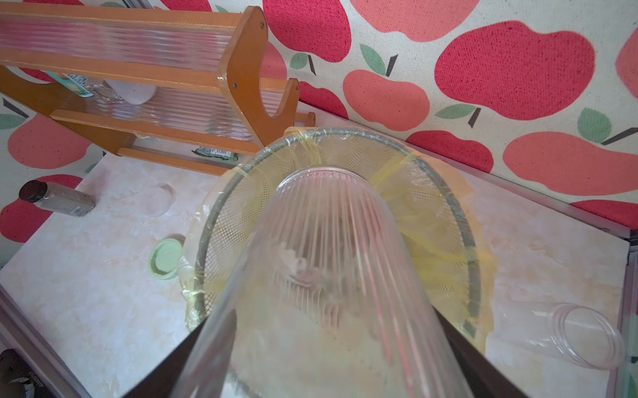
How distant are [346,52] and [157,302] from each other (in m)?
0.602

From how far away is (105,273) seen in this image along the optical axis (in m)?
0.489

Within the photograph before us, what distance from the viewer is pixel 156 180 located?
554 millimetres

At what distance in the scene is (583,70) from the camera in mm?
289

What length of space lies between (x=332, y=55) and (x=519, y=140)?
38.3 centimetres

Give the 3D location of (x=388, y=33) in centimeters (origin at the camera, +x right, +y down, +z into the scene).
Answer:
(11.2, -24.3, 36.5)

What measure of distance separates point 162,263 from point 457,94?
663 millimetres

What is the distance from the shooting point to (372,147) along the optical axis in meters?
0.228

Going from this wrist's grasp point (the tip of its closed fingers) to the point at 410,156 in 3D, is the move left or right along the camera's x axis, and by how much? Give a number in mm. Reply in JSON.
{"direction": "right", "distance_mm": 84}

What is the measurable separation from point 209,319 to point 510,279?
0.504 meters

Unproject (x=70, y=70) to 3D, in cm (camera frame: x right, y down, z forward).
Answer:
(-30.0, -13.7, 26.7)

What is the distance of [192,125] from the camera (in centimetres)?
40.3

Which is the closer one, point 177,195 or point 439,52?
point 439,52

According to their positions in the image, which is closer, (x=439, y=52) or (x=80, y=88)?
(x=439, y=52)

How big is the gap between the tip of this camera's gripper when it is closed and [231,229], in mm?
158

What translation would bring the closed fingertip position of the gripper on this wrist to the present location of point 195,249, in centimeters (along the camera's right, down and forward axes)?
(-11.0, -0.4, 10.0)

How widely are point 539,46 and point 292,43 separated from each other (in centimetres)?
40.7

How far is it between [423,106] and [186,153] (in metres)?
0.561

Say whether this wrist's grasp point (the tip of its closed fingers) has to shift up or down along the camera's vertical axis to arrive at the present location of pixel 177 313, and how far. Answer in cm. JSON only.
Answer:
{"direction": "down", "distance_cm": 17.5}

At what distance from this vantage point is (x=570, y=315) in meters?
0.230

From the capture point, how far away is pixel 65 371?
0.429 m

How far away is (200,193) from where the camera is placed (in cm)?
52.7

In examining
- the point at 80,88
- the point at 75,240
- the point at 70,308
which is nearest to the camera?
the point at 80,88

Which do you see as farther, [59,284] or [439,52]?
[59,284]

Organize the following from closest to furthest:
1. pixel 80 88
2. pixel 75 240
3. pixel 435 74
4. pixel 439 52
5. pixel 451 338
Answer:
pixel 451 338
pixel 439 52
pixel 435 74
pixel 80 88
pixel 75 240

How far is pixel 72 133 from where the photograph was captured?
580 millimetres

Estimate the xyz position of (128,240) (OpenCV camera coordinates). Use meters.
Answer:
(-0.438, 0.103, 0.509)
